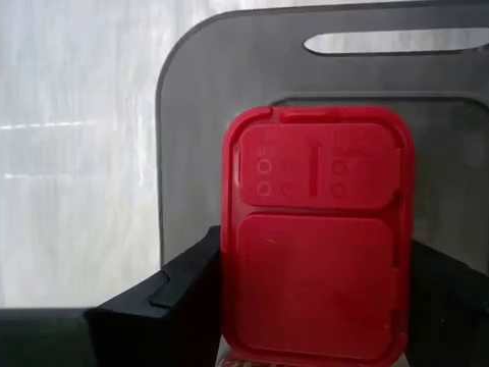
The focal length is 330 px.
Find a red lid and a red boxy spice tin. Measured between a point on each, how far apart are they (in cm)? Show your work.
Red lid: pixel (318, 153), depth ≈ 8.0 cm
Red boxy spice tin: pixel (318, 234), depth ≈ 8.0 cm
Gap in the image plane ≈ 2.0 cm
Depth gap = 8.0 − 8.0 = 0.0 cm
Total distance = √(gap in the image plane² + depth gap²) = √(2.0² + 0.0²) = 2.0 cm
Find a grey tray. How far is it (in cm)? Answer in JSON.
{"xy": [198, 122], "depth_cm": 17.6}
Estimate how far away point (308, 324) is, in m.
0.08
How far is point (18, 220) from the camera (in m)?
0.20
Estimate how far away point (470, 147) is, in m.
0.15
